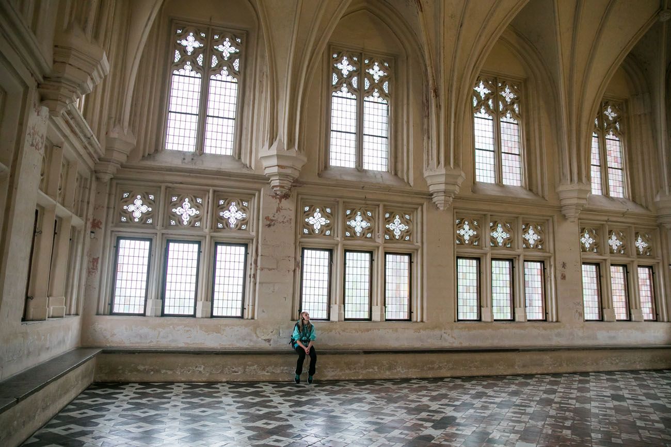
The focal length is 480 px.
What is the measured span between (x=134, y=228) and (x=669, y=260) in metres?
13.5

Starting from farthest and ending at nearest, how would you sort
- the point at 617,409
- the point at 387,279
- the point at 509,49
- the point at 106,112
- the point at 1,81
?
the point at 509,49, the point at 387,279, the point at 106,112, the point at 617,409, the point at 1,81

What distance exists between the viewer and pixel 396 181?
36.0 ft

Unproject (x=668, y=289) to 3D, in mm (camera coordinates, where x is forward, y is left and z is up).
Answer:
(12836, -8972, -1782)

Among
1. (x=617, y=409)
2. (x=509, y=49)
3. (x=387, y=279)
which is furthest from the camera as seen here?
(x=509, y=49)

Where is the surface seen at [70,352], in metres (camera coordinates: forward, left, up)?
(7.66, 4.26, -2.09)

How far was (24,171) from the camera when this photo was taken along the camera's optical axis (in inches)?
211

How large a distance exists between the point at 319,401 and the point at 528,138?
29.0 feet

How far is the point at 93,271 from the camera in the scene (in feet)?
29.0

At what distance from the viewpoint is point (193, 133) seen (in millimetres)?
10180

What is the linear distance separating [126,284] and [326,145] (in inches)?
201

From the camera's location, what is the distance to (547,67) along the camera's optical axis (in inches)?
483

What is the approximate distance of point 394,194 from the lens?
1073 cm

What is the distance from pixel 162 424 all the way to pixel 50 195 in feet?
11.4

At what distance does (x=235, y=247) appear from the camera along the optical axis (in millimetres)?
9875

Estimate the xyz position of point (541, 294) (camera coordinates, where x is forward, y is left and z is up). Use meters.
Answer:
(11.74, -5.09, -1.74)

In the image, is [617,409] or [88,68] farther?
[617,409]

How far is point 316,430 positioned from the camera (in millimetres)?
5793

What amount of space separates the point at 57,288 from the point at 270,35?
621 cm

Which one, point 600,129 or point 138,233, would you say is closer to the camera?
point 138,233

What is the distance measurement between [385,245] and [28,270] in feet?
22.1

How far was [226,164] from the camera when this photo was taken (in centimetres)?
999

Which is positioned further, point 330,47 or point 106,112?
point 330,47
